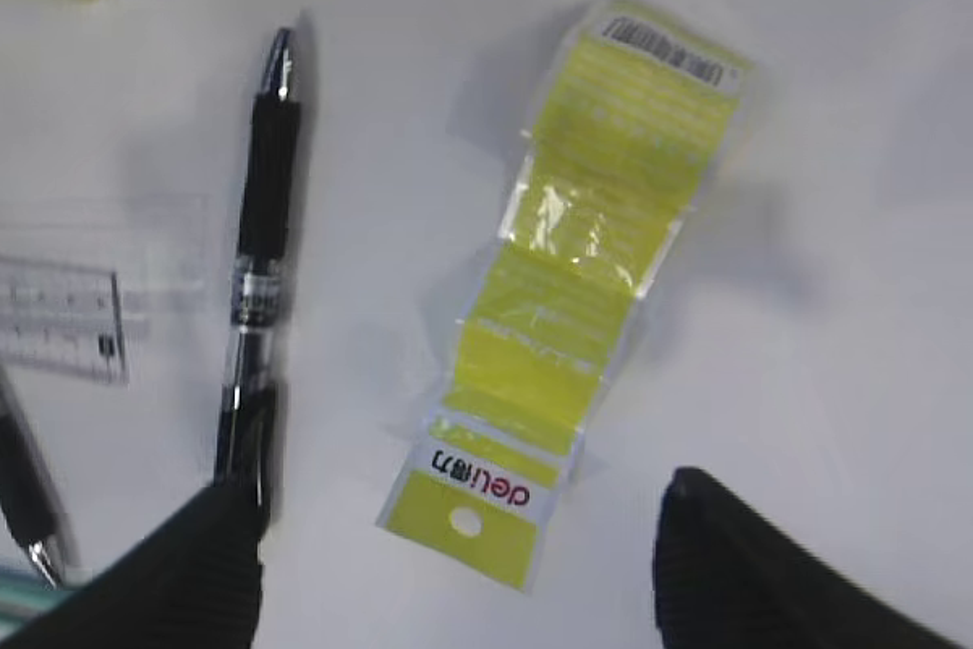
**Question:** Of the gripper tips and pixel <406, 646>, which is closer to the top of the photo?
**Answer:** The gripper tips

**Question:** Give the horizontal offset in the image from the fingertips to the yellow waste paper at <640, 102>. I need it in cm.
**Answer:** 3.8 centimeters to the right

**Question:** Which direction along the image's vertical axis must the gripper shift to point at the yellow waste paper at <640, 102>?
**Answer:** Up

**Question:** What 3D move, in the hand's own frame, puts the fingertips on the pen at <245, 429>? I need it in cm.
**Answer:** 5.3 centimeters to the left, 3.9 centimeters down, 8.3 centimeters forward

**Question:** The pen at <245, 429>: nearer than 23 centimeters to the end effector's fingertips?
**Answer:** Yes

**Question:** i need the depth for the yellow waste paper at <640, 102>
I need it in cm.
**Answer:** Around 15.5 centimeters

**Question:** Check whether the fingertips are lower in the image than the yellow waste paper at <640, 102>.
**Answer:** Yes

